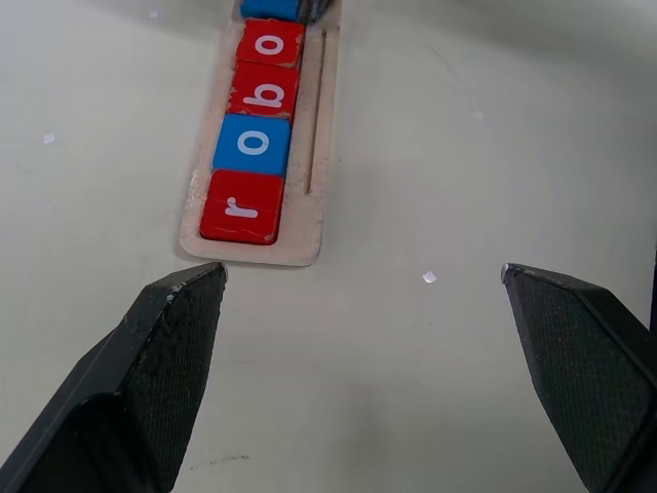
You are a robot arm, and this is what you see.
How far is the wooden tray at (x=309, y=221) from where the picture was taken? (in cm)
Approximately 18.1 cm
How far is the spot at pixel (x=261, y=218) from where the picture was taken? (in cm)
Approximately 17.3 cm
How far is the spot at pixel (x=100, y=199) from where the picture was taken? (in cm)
Approximately 18.3 cm
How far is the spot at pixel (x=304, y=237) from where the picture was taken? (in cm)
Approximately 17.8 cm
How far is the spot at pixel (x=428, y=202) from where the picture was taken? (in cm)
Approximately 19.0 cm
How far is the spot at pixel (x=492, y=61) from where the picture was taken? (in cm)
Approximately 22.8 cm
